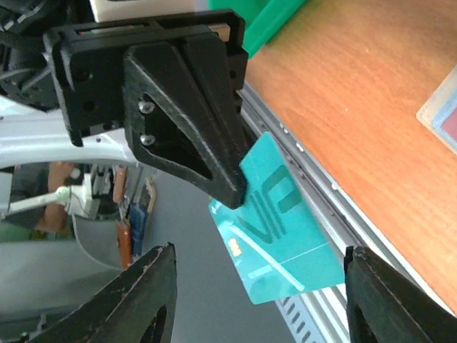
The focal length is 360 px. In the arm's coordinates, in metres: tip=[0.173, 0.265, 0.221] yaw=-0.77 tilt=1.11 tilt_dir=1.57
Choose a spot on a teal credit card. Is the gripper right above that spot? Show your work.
Teal credit card: pixel (281, 253)
Where the gripper would land: (334, 258)
Error right in the picture: about -0.027 m
Error up in the picture: about 0.000 m
Picture right, in the arm's axes = (cos(yaw), sin(yaw)) = (cos(-0.77), sin(-0.77)) = (0.718, -0.696)
Picture up, in the arm's axes = (-sin(yaw), cos(yaw)) = (0.696, 0.718)
Move = error right * picture right + error up * picture up = -0.027 * (0.718, -0.696) + 0.000 * (0.696, 0.718) = (-0.019, 0.019) m
Goal = tip + move = (0.173, 0.265) + (-0.019, 0.019) = (0.154, 0.284) m
Distance to move = sqrt((-0.019)^2 + 0.019^2) = 0.027 m
Lined up (within 0.02 m)? 0.027 >= 0.02, so no
